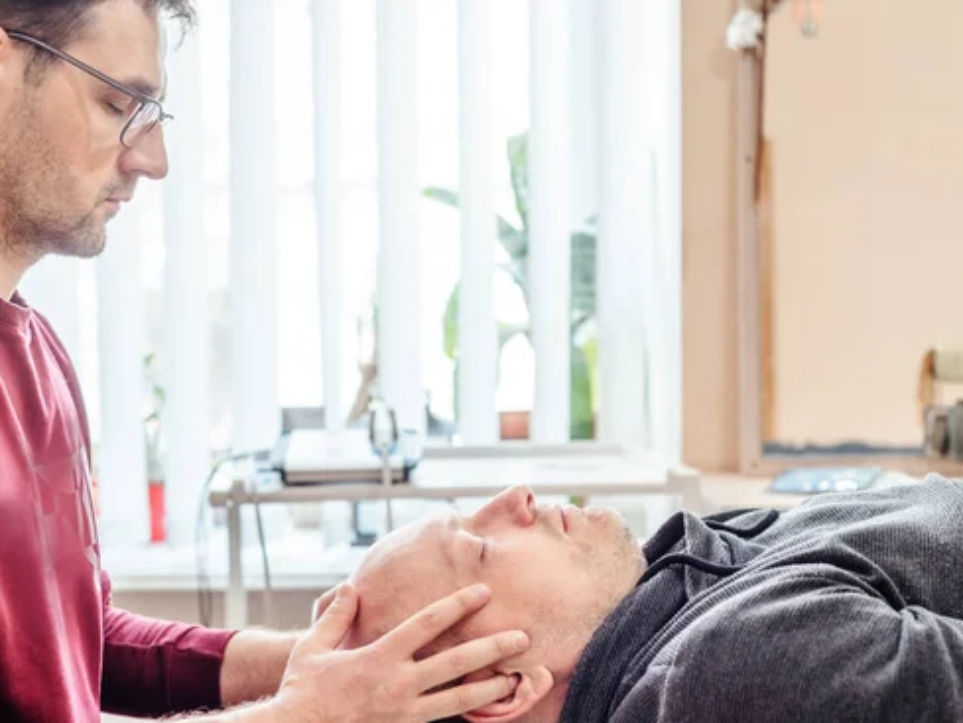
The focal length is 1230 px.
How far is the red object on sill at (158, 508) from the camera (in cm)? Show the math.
Edge pixels: (155, 481), (158, 544)
Real span ≈ 13.3 cm
Apparent span = √((158 − 155)² + (544 − 481)²) = 63 px
Distance = focal length × real span / apparent span = 1230 × 13.3 / 63 = 259.7 cm
